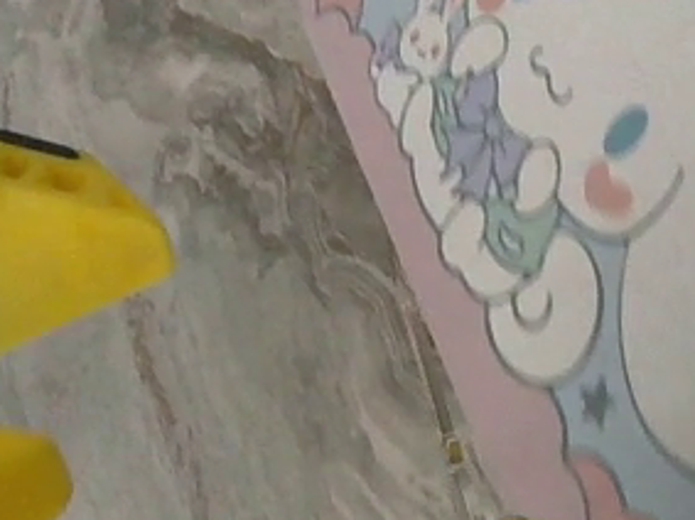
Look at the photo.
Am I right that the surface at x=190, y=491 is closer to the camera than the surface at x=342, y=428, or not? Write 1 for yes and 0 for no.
0

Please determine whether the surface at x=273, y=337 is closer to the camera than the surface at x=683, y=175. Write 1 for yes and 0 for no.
0

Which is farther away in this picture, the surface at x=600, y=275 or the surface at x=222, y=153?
the surface at x=222, y=153

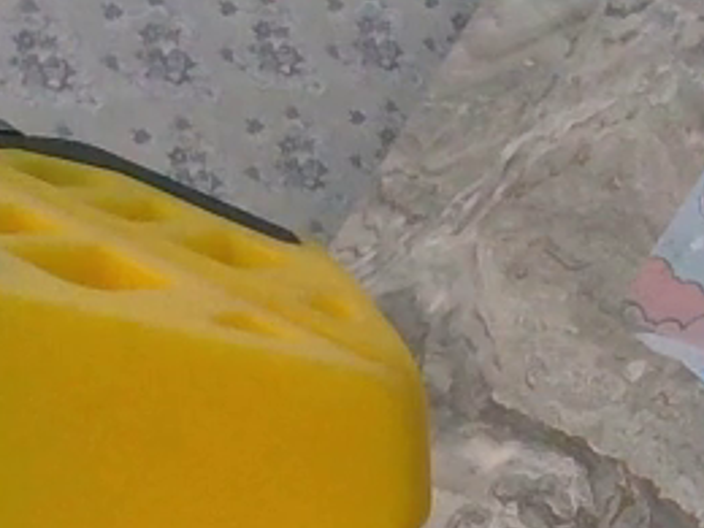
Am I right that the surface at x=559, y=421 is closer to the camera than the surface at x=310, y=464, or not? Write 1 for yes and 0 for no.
0

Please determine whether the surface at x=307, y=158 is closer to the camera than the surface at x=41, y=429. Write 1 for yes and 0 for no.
0

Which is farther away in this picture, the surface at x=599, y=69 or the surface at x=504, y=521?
the surface at x=599, y=69

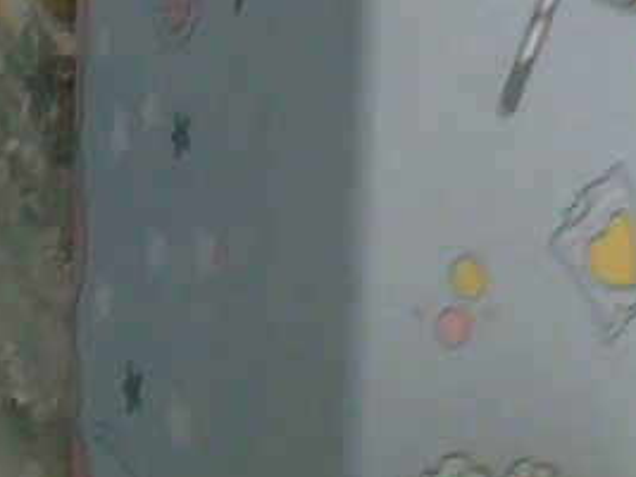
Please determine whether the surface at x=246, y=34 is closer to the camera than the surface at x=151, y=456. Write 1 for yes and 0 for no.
1

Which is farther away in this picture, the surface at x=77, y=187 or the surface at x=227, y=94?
the surface at x=77, y=187

